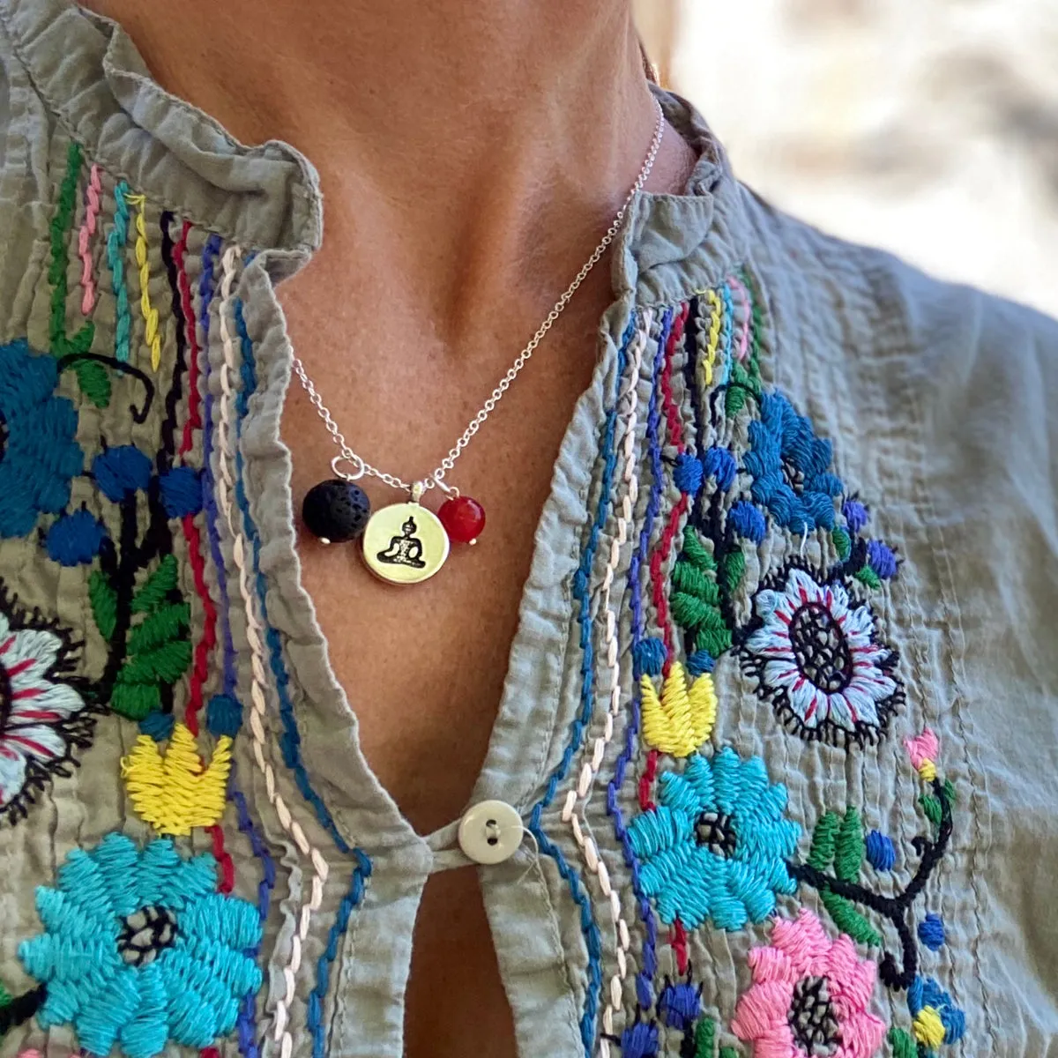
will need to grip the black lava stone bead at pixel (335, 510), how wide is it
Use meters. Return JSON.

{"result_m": 0.012}

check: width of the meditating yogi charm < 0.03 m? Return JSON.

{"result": true}

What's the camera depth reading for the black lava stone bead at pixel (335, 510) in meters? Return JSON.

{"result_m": 0.296}

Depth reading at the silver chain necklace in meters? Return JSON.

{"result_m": 0.297}

